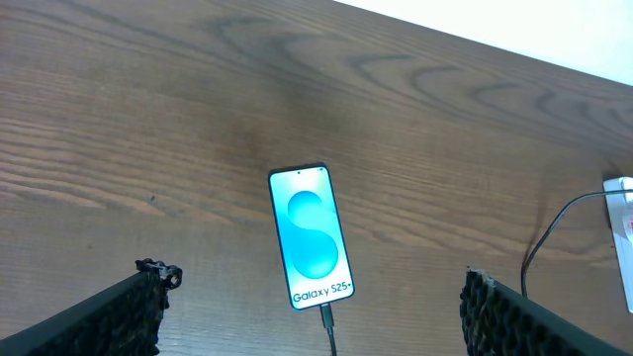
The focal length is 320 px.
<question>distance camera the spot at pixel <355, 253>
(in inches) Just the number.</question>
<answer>15.4</answer>
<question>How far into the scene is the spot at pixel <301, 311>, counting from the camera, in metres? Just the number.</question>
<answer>0.359</answer>
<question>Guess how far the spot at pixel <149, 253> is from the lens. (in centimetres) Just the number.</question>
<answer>33.7</answer>
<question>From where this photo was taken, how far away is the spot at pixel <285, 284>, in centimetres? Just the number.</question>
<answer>36.2</answer>
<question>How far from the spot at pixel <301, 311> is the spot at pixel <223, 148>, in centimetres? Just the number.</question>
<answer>20.9</answer>
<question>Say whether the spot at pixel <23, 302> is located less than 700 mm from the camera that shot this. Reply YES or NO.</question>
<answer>YES</answer>
